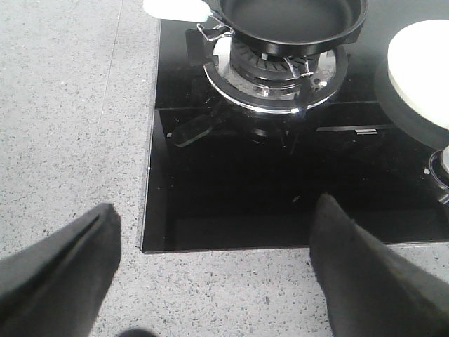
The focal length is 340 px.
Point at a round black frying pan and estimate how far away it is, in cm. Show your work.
Pixel: (276, 27)
Edge pixels: (232, 28), (360, 28)
Apparent span = 360 − 232 = 128 px
Actual span ≈ 12.9 cm
Distance = focal length × actual span / apparent span = 340 × 12.9 / 128 = 34.3 cm
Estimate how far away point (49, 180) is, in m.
0.35
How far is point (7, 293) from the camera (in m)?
0.06
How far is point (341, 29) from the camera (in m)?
0.37
